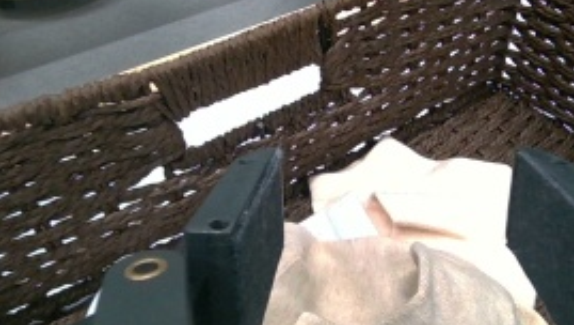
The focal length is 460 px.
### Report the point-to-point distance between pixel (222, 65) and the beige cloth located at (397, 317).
My estimate is 5.1 inches.

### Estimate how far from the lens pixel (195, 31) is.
About 63.2 inches.

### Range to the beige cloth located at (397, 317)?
Somewhere near 6.0 inches.

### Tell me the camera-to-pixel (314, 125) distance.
Roughly 10.1 inches.

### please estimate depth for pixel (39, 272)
9.2 inches.

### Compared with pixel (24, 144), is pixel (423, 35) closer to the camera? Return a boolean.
False

